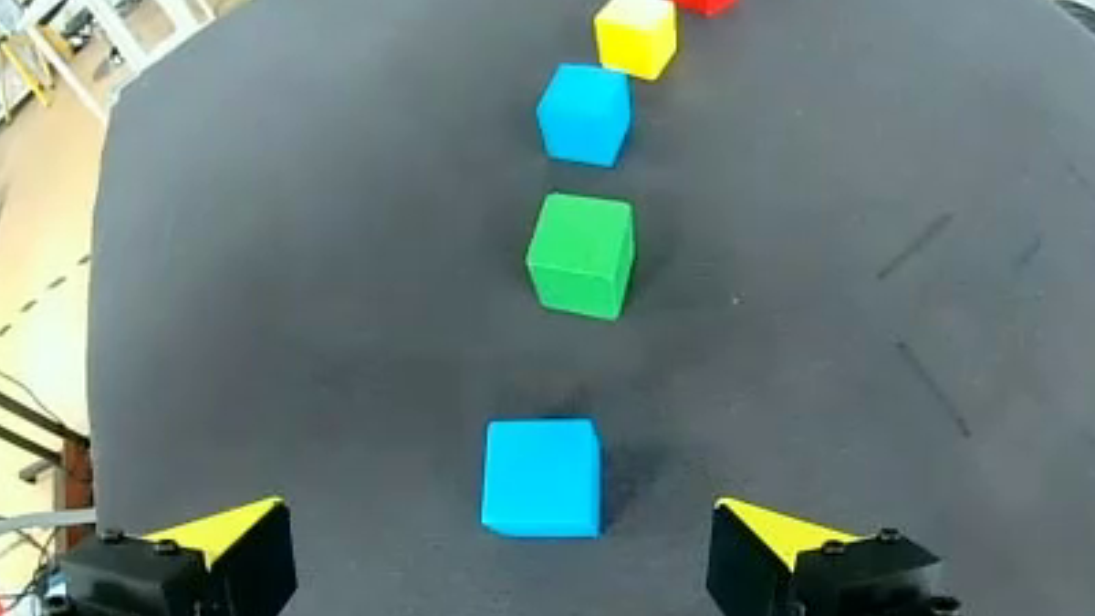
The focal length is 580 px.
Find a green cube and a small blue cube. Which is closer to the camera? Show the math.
Green cube: at (578, 250), depth ≈ 18.6 cm
Small blue cube: at (543, 464), depth ≈ 15.4 cm
Comparison: 15.4 < 18.6
Closer: small blue cube
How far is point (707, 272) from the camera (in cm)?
20.5
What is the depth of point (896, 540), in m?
0.070
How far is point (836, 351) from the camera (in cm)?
17.9
